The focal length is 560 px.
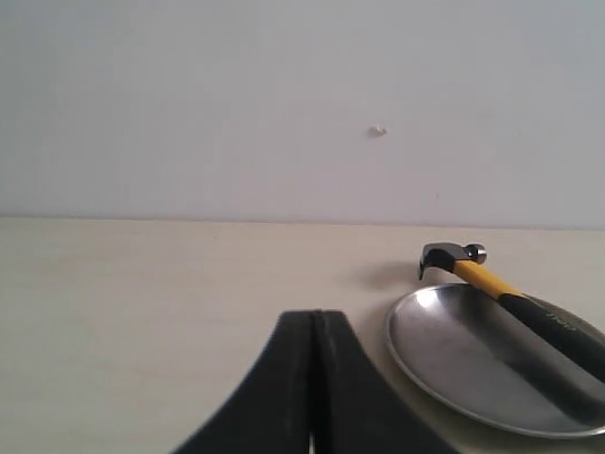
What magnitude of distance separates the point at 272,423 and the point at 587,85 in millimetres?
693

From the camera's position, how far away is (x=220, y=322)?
1.671ft

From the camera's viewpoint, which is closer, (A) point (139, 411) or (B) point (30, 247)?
(A) point (139, 411)

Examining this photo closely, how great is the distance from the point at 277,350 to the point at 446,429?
354 mm

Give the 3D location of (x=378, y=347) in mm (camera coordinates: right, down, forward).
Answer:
(67, 104, 491)

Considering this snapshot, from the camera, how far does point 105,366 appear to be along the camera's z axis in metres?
0.45

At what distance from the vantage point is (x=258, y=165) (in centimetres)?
66.9

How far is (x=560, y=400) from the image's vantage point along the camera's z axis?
0.44m

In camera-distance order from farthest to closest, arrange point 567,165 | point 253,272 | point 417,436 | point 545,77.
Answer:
point 567,165, point 545,77, point 253,272, point 417,436

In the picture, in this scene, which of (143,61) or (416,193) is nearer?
(143,61)

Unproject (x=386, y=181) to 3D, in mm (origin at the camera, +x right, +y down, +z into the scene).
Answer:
(105, -57, 690)

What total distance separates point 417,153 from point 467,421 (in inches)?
13.69

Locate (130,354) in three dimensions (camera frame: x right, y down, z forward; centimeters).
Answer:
(-13.9, 10.4, 46.3)

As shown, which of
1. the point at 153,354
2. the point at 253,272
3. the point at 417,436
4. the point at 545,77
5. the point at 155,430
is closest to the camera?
the point at 417,436

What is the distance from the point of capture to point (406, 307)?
1.712 feet

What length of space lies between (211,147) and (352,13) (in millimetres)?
221

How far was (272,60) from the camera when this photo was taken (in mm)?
611

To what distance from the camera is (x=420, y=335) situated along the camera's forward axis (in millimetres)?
498

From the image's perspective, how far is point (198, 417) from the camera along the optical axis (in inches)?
16.01

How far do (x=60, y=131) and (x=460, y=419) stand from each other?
50.9cm

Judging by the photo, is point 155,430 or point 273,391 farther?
point 155,430

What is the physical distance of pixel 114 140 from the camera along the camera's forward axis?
0.64 metres

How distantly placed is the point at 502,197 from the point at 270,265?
1.049 feet
